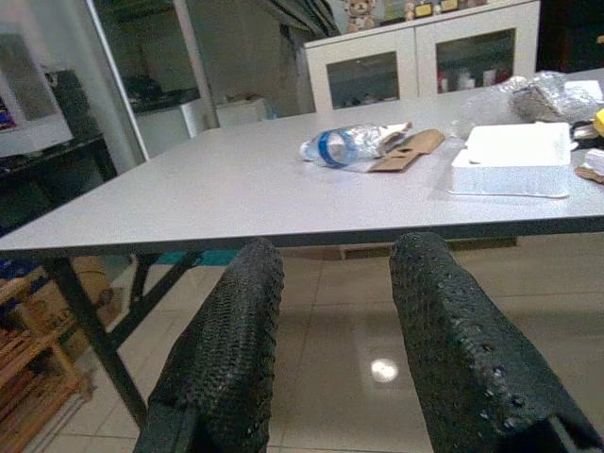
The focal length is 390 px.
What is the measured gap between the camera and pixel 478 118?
0.539 meters

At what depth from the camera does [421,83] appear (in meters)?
1.323

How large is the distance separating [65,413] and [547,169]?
148.5 cm

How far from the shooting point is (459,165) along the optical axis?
15.73 inches

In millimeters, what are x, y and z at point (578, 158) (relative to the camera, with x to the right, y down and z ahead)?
(316, -79, 442)

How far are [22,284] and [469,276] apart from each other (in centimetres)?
121.7

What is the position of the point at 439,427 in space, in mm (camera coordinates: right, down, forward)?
(25, 37, 71)

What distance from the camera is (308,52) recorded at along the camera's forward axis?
4.363ft

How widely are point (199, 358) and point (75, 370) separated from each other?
134.0 cm

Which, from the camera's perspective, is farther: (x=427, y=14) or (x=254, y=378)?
(x=427, y=14)

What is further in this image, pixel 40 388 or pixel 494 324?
pixel 40 388

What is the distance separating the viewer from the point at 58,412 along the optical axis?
1.234 meters

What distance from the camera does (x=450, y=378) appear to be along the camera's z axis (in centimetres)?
6.4

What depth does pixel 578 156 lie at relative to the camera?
44.5cm

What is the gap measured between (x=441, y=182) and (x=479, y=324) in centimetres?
41.0

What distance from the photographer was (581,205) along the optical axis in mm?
336

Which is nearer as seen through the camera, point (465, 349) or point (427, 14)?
point (465, 349)

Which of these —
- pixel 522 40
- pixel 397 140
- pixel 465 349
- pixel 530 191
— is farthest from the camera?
pixel 522 40

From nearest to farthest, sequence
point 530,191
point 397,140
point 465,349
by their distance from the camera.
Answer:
point 465,349
point 530,191
point 397,140

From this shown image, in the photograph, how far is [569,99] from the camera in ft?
1.634

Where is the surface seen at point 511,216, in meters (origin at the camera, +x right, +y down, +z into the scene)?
(0.185, -0.009, 0.343)

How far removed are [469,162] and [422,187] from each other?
5.8 centimetres

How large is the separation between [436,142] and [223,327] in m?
0.567
